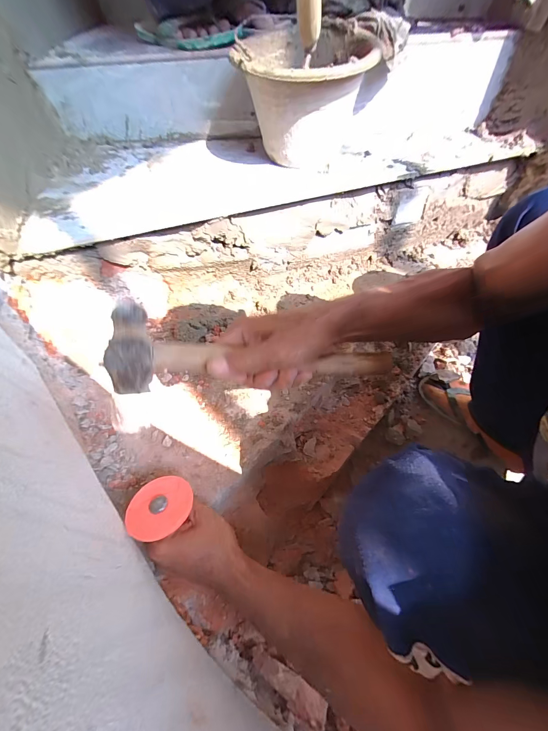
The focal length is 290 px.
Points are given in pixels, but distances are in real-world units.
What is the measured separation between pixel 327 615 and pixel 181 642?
5.80 inches

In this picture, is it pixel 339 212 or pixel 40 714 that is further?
pixel 339 212

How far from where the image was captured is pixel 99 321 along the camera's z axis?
0.625m

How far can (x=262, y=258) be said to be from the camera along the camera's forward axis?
2.052 ft

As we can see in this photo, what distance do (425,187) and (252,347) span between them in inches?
22.65

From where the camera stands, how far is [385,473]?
0.224m

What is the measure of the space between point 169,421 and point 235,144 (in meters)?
0.630

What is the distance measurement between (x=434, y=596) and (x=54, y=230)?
2.377 feet

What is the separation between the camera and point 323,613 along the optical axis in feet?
1.001

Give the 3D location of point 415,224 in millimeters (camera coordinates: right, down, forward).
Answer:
(325, -325, 666)

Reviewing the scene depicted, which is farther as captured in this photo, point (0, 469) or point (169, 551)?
point (169, 551)

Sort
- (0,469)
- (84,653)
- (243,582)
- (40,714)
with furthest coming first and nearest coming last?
(243,582), (0,469), (84,653), (40,714)

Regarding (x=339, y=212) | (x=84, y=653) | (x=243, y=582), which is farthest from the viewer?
(x=339, y=212)

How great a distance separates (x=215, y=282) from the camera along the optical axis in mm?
658

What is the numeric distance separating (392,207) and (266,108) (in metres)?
0.308

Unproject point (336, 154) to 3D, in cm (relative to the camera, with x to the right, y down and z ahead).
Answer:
(13.6, -45.6, 63.0)

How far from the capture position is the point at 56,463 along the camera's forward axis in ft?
0.991

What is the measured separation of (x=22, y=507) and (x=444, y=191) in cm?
83.3

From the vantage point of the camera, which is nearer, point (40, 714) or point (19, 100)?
point (40, 714)

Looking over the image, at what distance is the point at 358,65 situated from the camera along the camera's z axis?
0.450 metres

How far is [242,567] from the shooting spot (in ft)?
1.113

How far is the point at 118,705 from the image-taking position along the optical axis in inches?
6.49

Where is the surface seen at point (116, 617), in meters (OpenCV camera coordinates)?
(-0.118, 0.189, 0.225)
